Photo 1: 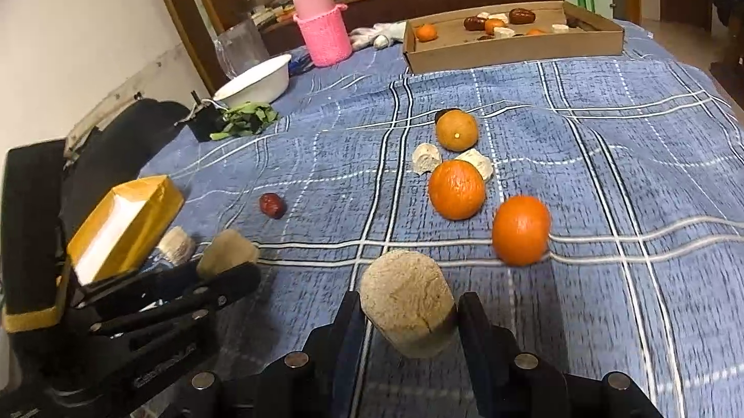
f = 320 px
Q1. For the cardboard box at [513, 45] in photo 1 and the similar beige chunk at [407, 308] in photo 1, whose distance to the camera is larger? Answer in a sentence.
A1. The cardboard box lies farther out.

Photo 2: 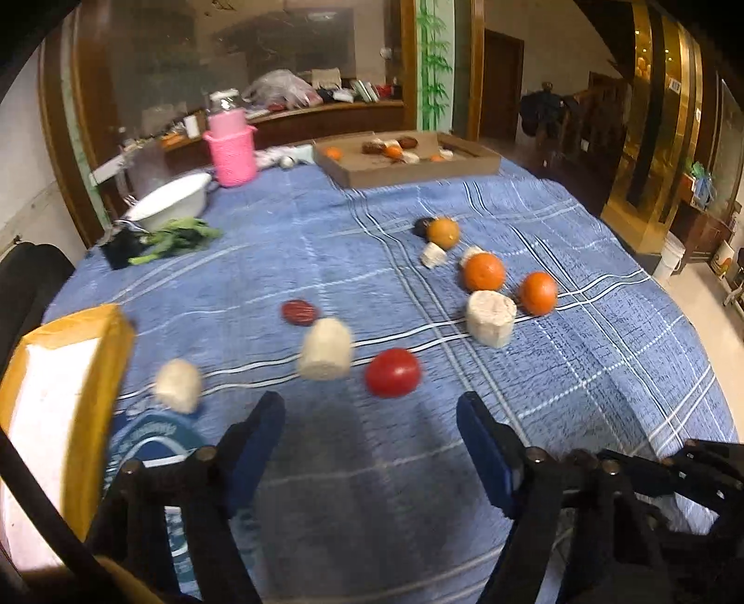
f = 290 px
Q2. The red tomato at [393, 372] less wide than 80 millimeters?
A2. Yes.

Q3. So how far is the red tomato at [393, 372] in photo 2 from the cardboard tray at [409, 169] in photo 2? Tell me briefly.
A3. Looks like 335 millimeters.

